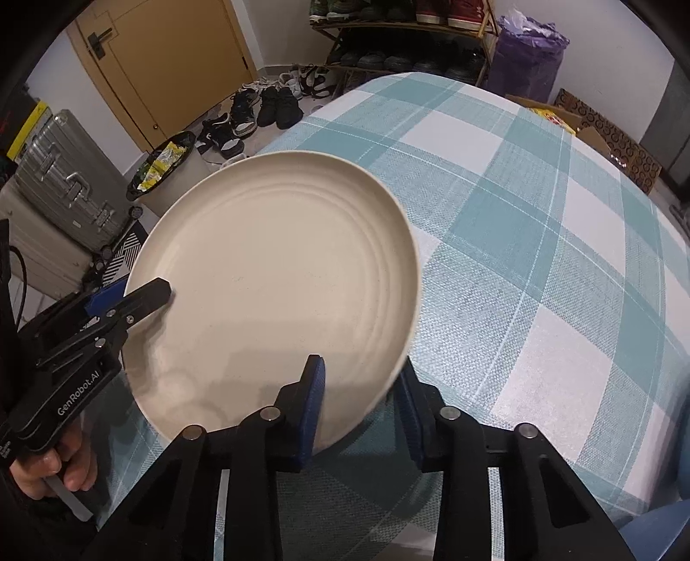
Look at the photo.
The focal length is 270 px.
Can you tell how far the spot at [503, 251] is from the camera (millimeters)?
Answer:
approximately 149 mm
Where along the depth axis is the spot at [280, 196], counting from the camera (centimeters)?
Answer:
approximately 17.2 cm
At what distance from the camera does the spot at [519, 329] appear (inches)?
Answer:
approximately 5.1 in
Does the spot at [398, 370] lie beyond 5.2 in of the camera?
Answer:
no
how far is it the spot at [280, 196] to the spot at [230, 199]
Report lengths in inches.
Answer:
approximately 1.7 in
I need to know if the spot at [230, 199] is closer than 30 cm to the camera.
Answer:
yes
